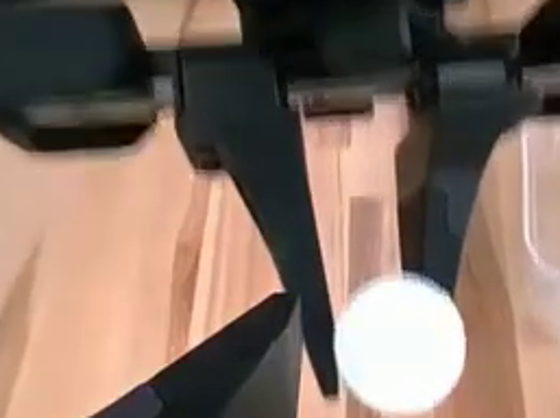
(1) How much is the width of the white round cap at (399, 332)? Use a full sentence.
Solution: A gripper closing on the white round cap at (399, 332) needs an opening of about 1.0 in.
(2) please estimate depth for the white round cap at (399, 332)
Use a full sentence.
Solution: The camera sees the white round cap at (399, 332) at a depth of 5.6 in.
